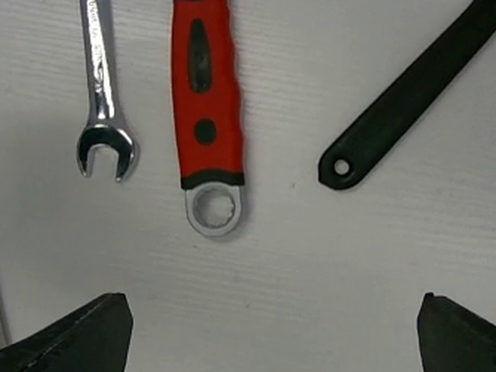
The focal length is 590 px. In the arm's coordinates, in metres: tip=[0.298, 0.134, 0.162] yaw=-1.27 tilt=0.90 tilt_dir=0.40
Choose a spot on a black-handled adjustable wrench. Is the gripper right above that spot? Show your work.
Black-handled adjustable wrench: at (453, 43)
Spot straight below the gripper: (311, 276)
Error right in the picture ≈ 0.073 m
Error up in the picture ≈ 0.119 m
Picture right, in the arm's axes = (cos(yaw), sin(yaw)) = (cos(-1.27), sin(-1.27)) = (0.296, -0.955)
Picture up, in the arm's axes = (-sin(yaw), cos(yaw)) = (0.955, 0.296)
Move = error right * picture right + error up * picture up = 0.073 * (0.296, -0.955) + 0.119 * (0.955, 0.296) = (0.135, -0.034) m
Goal = tip + move = (0.298, 0.134) + (0.135, -0.034) = (0.433, 0.100) m
Length of the move = sqrt(0.135^2 + (-0.034)^2) = 0.139 m
Lined up (within 0.02 m)? 0.139 >= 0.02, so no
